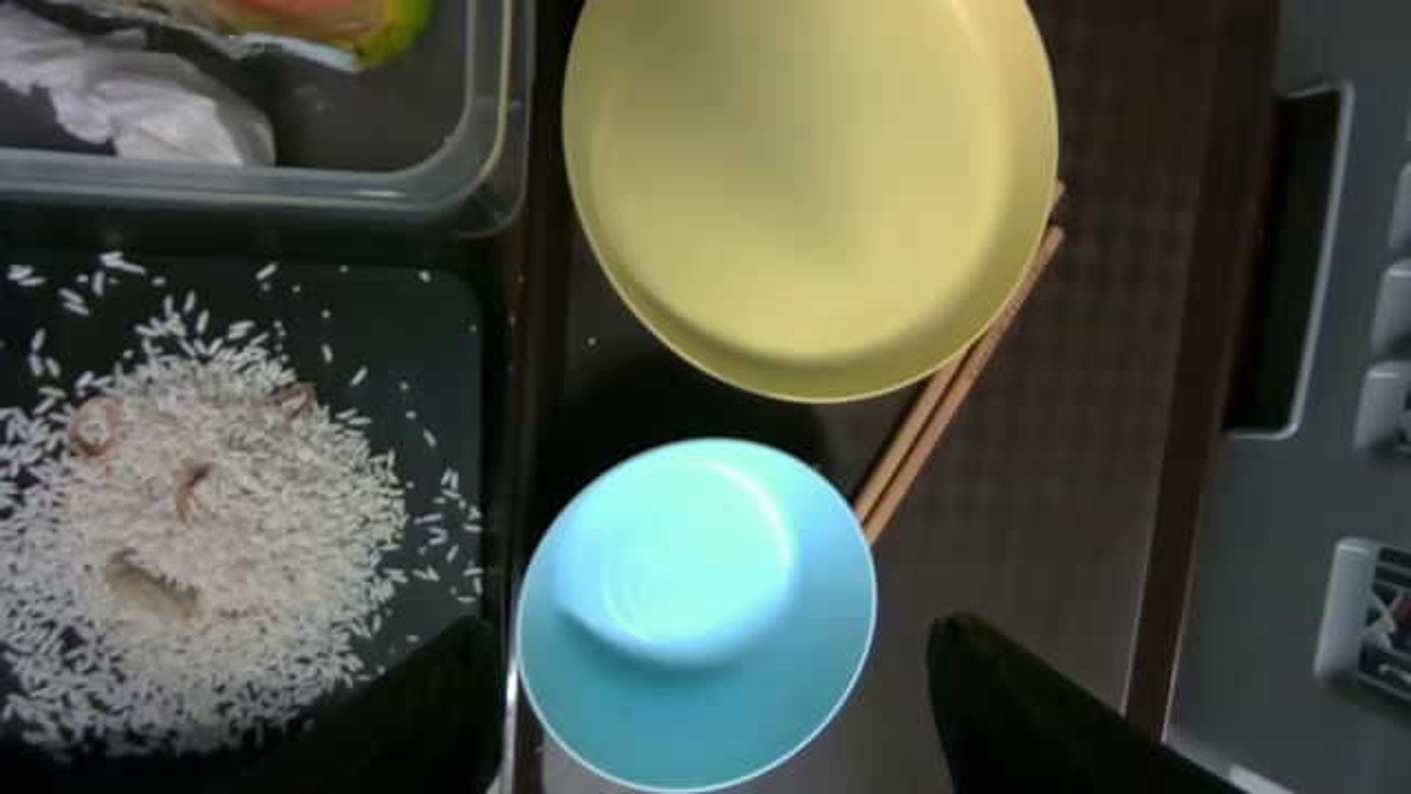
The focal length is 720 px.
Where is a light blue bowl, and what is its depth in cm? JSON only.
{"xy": [697, 618], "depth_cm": 27.7}
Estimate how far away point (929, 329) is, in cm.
27.9
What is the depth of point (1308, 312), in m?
0.299
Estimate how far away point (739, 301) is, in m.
0.267
